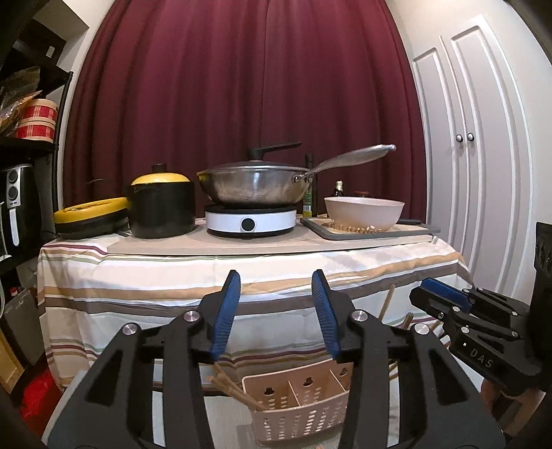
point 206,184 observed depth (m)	0.51
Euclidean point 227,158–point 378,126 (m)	0.74
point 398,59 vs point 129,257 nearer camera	point 129,257
